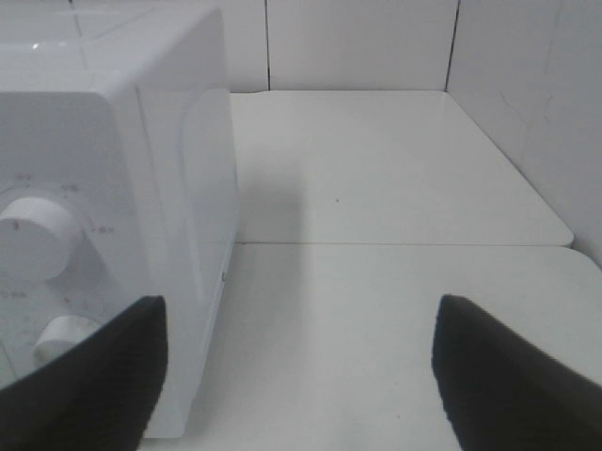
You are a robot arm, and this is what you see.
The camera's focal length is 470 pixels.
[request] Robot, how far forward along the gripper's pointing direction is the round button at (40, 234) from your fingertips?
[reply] approximately 9.2 centimeters
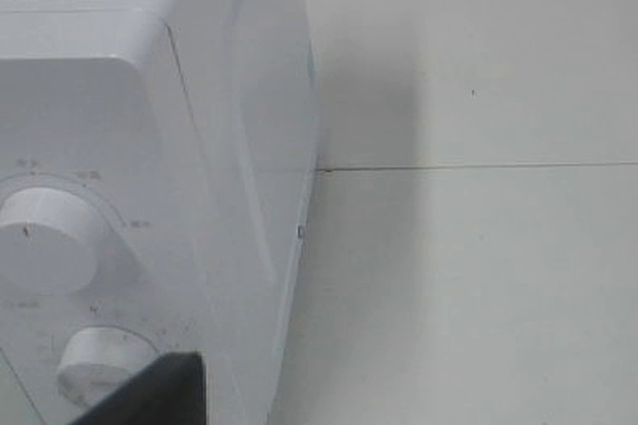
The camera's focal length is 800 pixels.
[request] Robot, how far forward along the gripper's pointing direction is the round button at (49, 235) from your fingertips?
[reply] approximately 15.3 centimeters
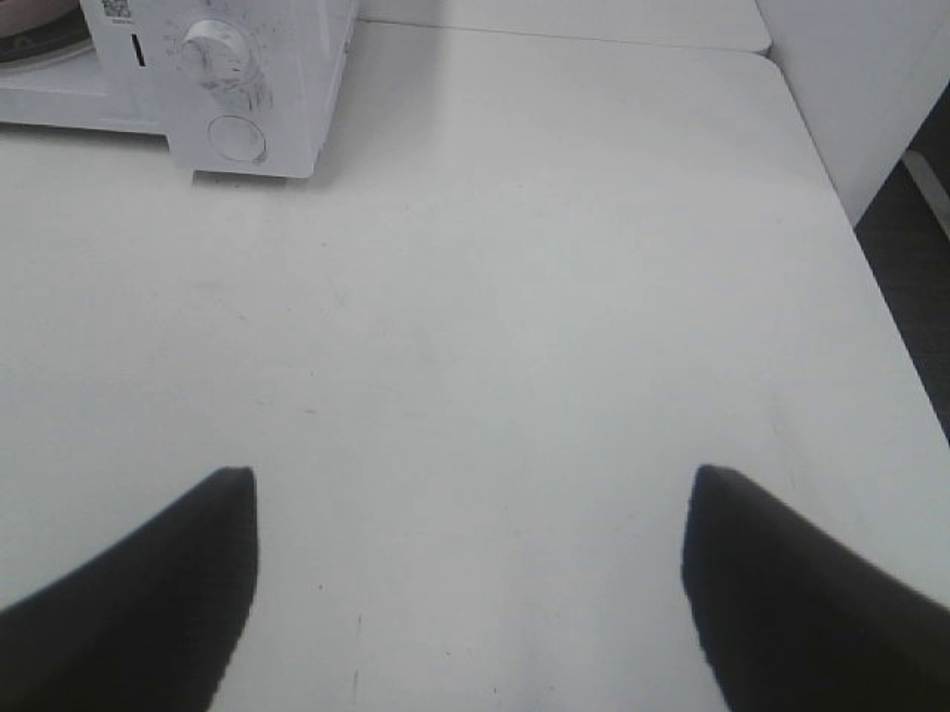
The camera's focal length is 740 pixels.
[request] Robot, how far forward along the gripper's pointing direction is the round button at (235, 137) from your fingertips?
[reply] approximately 39.8 centimeters
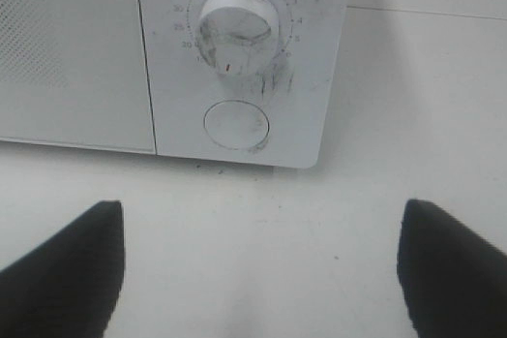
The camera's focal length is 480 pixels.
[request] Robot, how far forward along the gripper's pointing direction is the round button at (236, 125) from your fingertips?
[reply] approximately 13.9 centimeters
